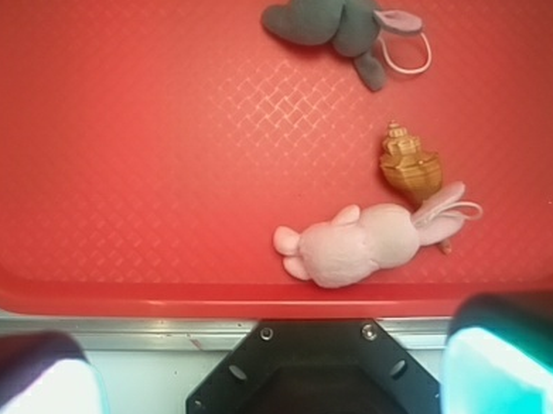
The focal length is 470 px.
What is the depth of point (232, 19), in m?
0.291
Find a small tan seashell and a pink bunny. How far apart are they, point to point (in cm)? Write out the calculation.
Small tan seashell: at (410, 164), depth ≈ 26.1 cm
Pink bunny: at (362, 242), depth ≈ 25.2 cm
Offset in the image plane ≈ 5.1 cm
Depth offset = 26.1 − 25.2 = 0.9 cm
Straight-line distance = √(offset in the image plane² + depth offset²) = √(5.1² + 0.9²) = 5.2 cm
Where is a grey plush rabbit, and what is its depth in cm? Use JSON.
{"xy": [330, 16], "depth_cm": 25.6}
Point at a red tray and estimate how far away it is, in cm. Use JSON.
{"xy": [133, 65], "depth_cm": 28.8}
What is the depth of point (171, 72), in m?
0.288
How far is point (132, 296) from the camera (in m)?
0.270
